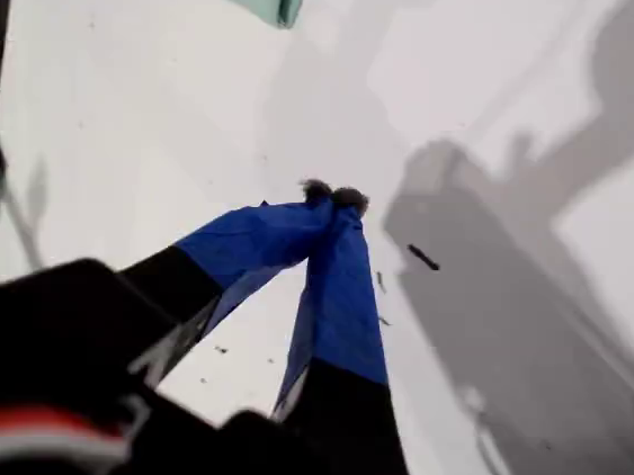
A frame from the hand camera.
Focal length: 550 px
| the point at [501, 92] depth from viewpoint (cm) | 20 |
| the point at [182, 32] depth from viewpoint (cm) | 33 |
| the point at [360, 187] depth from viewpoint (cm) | 24 |
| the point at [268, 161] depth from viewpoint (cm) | 28 |
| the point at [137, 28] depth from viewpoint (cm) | 37 |
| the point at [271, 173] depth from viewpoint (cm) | 28 |
